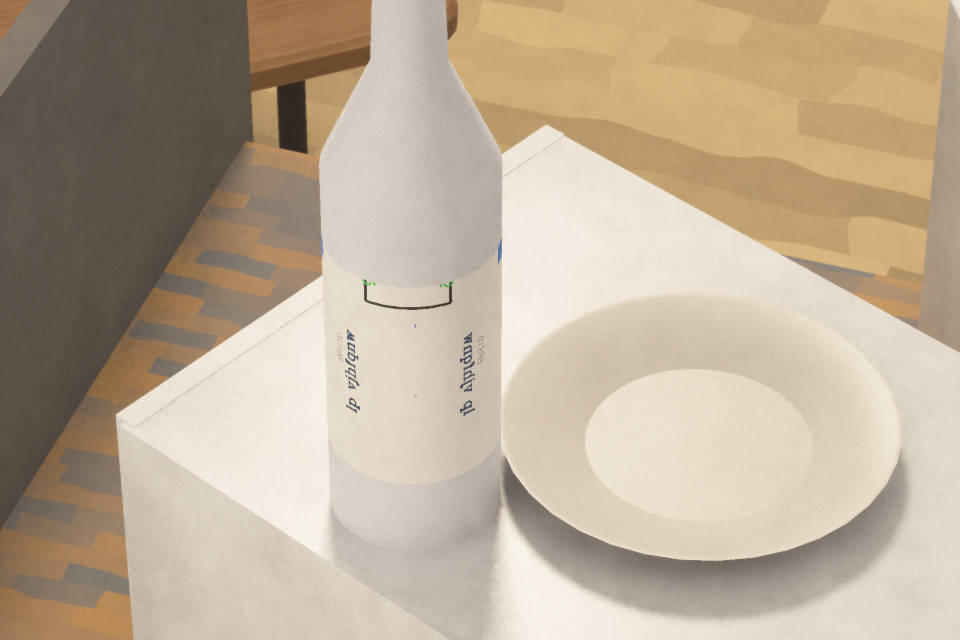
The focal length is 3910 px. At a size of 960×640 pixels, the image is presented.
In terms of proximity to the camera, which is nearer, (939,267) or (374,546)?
(374,546)

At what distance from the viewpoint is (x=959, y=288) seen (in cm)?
208.1

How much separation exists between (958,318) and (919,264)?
1.660 m

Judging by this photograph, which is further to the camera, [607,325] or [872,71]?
[872,71]

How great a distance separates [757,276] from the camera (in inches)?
73.11

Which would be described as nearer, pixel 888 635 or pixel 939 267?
pixel 888 635

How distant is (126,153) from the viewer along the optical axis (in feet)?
7.251

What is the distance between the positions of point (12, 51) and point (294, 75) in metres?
1.196

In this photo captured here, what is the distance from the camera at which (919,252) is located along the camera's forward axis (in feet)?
12.321

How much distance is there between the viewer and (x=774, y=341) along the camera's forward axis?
1.802 meters

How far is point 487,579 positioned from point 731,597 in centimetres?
10.6

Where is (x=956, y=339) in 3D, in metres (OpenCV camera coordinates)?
(0.256, 0.010, 2.099)

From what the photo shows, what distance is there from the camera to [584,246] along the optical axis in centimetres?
187.4

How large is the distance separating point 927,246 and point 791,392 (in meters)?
0.373

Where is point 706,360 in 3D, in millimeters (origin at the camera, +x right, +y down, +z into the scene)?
(104, 19, 1801)

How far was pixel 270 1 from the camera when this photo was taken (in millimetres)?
3281

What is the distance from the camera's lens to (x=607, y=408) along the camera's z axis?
177.8cm

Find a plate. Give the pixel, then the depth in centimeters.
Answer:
(700, 426), 176.9 centimeters
